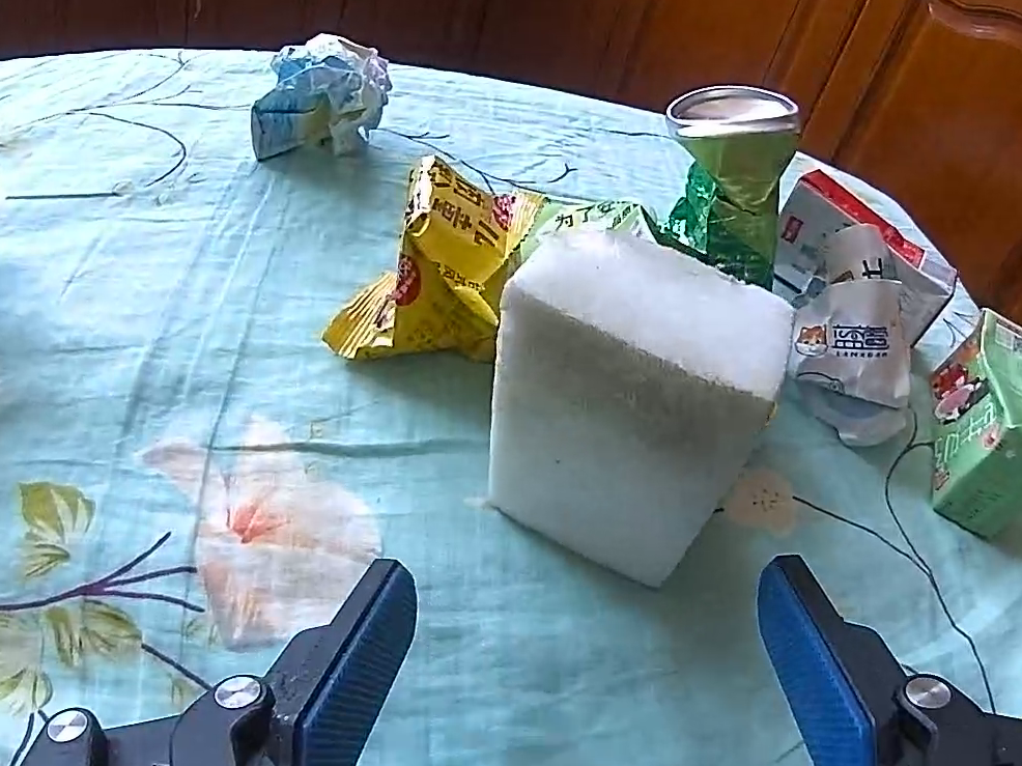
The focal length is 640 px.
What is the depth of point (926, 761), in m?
0.06
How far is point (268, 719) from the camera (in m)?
0.07
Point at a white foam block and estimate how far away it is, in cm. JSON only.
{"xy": [632, 396], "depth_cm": 10.5}
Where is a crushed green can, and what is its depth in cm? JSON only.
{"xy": [730, 189], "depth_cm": 19.4}
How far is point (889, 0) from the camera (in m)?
0.65
